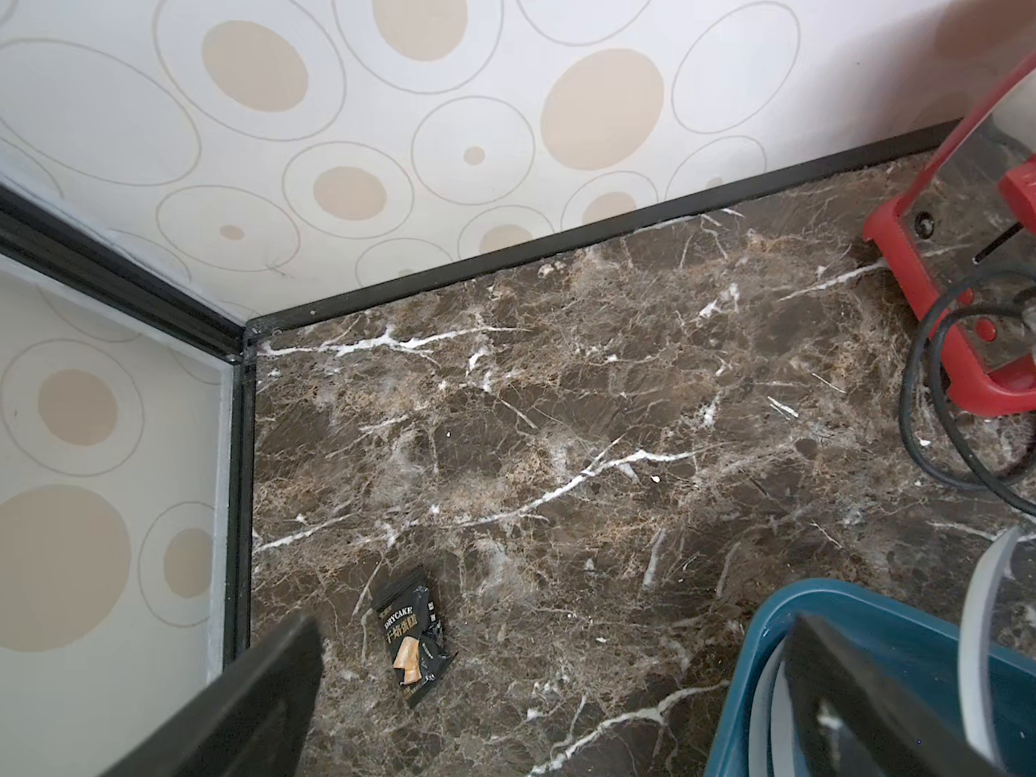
The width of the small black snack packet is 4.2cm.
